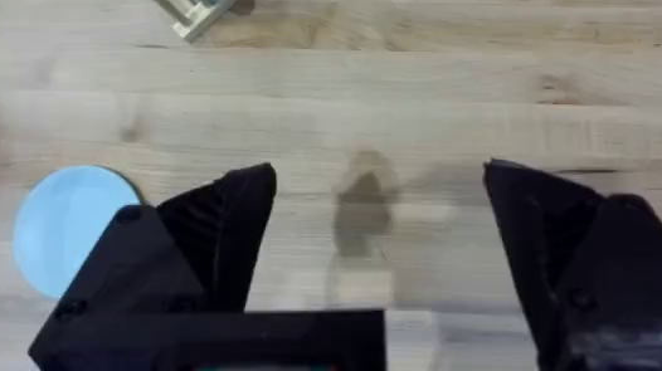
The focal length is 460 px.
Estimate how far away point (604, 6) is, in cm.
41.6
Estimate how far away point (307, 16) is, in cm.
42.6
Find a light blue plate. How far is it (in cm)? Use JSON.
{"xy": [73, 203], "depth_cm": 40.4}
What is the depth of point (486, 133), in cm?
40.4
